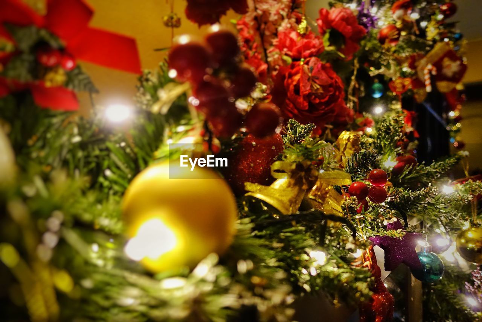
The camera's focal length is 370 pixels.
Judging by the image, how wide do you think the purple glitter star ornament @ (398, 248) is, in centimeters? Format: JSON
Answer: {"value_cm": 6.5}
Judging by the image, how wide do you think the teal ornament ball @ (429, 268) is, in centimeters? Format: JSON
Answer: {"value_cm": 4.0}
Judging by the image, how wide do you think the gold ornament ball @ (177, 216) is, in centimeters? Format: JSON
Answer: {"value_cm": 6.4}
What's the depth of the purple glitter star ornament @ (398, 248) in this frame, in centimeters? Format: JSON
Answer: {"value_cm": 44.7}
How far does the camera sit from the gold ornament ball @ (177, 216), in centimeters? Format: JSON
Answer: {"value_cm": 21.8}
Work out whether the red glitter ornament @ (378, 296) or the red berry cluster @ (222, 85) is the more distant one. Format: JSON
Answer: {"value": "red glitter ornament"}
